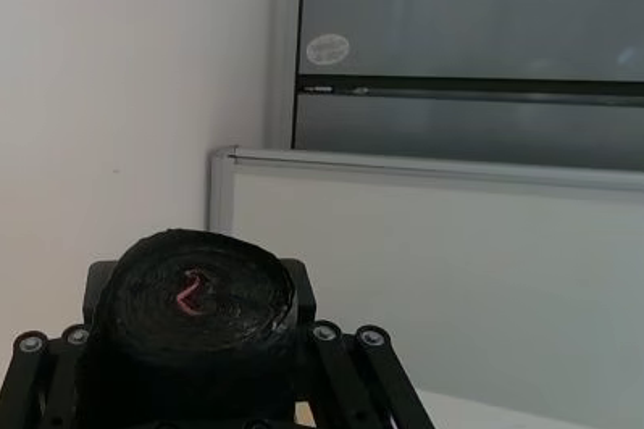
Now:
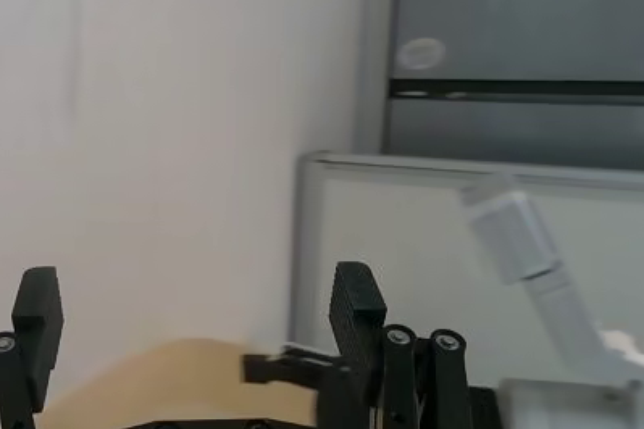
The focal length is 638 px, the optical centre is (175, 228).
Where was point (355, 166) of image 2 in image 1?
[266, 162]
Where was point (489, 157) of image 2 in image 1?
[394, 151]
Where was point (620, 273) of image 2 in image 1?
[514, 262]
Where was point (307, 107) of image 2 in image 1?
[217, 102]
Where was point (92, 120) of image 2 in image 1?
out of view
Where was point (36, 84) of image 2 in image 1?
out of view
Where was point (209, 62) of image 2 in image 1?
[113, 54]
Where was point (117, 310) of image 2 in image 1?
[20, 316]
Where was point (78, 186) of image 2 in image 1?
out of view
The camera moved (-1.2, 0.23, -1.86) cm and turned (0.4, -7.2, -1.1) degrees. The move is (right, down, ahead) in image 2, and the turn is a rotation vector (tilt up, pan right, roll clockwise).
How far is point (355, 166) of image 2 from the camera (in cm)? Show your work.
In image 1: (266, 162)
Lens distortion: small
With the camera's turn undone = (266, 162) rotated by (-0.4, 7.2, 1.1) degrees = (351, 167)
Disparity in x = 351 - 355 = -4 px, too small to triangulate
Depth by eye ≈ 79.6 cm
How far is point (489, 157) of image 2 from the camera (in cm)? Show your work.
In image 1: (394, 151)
Lens distortion: small
With the camera's turn undone = (394, 151) rotated by (-0.4, 7.2, 1.1) degrees = (489, 157)
Disparity in x = 489 - 489 = 0 px, too small to triangulate
Depth by eye ≈ 96.6 cm
